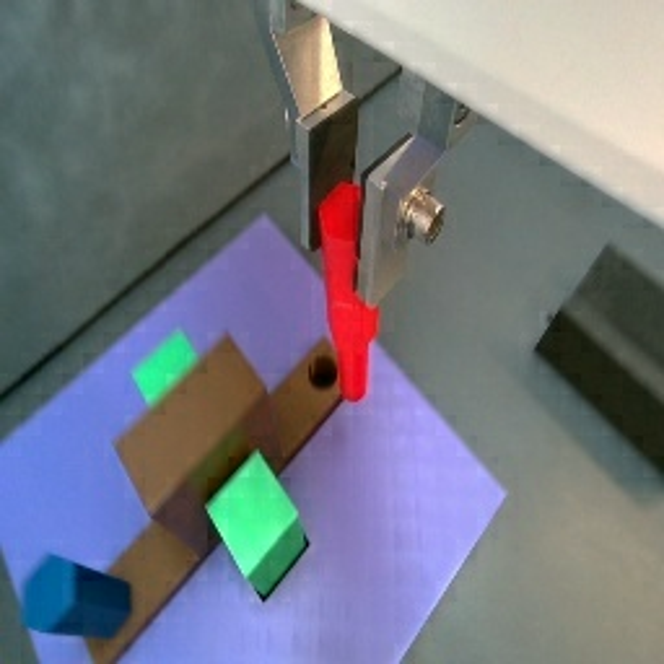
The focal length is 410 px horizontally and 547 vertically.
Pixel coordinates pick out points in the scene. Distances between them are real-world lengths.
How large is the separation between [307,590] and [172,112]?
1.044 ft

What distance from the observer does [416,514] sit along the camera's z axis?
232 mm

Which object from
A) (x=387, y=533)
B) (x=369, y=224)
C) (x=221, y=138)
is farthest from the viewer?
(x=221, y=138)

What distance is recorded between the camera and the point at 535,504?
284 mm

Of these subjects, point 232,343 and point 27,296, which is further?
point 27,296

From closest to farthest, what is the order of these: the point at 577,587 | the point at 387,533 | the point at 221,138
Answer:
the point at 387,533 → the point at 577,587 → the point at 221,138

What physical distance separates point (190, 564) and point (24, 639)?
0.455 ft

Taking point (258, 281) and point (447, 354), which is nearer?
point (258, 281)

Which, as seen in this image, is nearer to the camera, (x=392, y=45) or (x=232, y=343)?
(x=392, y=45)

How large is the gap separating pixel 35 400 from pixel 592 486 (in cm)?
42.9

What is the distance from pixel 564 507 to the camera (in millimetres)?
283

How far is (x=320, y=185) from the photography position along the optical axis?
136 mm

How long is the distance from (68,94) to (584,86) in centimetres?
38.0

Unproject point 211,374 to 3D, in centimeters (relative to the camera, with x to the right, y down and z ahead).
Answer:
(-5.0, 1.3, 18.1)

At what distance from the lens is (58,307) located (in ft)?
1.097

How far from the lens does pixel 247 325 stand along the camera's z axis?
11.19 inches

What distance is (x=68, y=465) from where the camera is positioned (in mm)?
246

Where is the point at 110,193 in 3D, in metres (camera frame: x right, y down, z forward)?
(-0.183, -0.091, 0.345)

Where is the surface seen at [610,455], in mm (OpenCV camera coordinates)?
(212, 67, 297)

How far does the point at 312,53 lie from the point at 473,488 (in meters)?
0.197

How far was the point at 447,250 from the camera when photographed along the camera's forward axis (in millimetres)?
377

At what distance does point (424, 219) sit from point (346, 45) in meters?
0.388

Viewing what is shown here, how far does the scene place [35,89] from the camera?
1.028 ft
